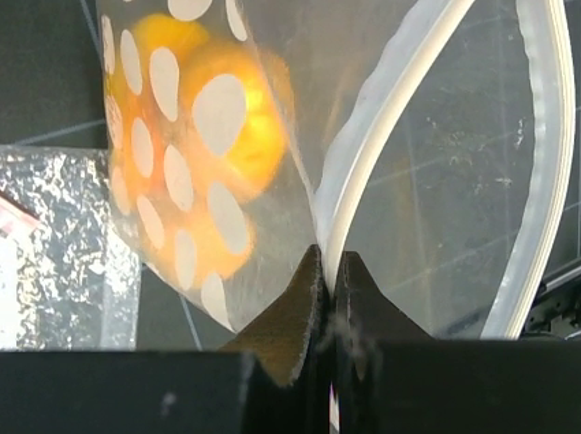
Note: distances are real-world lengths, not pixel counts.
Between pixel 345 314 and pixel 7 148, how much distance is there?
299mm

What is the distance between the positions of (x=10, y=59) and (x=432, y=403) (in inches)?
13.74

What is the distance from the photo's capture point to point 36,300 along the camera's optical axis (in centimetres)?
37.0

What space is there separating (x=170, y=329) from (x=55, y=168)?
0.15m

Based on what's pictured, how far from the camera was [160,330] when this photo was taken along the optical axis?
41.4 centimetres

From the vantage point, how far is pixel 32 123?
1.103ft

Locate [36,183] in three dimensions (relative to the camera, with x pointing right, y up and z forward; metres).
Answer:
(-0.155, 0.021, 0.345)

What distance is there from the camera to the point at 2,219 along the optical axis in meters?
0.34

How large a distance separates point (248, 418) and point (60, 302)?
0.37 meters

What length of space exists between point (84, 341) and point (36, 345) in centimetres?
2.9

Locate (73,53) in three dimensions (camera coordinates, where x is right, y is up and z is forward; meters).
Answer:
(-0.130, 0.098, 0.330)

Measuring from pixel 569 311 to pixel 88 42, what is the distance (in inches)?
21.77

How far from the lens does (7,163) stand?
33.5cm

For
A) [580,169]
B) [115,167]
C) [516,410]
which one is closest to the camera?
[516,410]

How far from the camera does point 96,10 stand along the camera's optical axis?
323 mm

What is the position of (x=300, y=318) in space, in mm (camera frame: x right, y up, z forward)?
(2, -18, 95)

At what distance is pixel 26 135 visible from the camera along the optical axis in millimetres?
337

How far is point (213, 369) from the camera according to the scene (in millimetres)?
35

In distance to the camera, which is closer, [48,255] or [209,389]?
[209,389]

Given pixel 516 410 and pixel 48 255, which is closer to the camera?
pixel 516 410

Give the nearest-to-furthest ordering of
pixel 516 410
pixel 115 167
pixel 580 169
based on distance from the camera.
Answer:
pixel 516 410
pixel 115 167
pixel 580 169

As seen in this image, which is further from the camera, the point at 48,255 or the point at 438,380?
the point at 48,255

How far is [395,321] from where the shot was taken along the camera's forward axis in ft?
0.30
